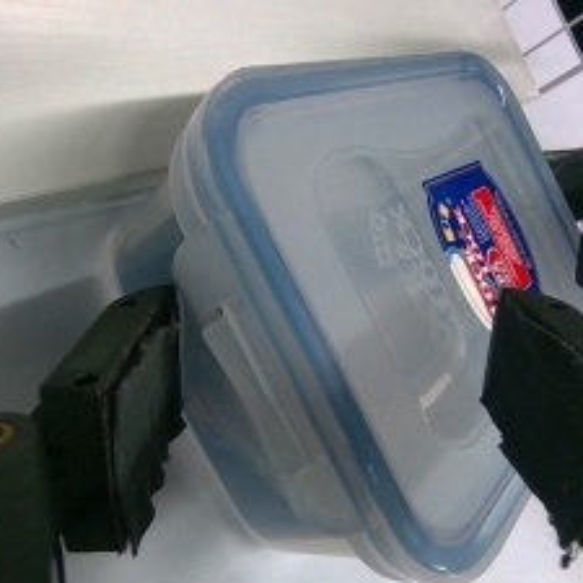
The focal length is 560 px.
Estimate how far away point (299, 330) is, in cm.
8.2
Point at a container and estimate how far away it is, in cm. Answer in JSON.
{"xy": [364, 195], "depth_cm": 10.0}
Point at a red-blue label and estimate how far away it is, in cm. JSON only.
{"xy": [478, 231], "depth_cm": 12.2}
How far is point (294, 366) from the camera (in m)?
0.083
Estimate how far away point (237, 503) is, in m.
0.116
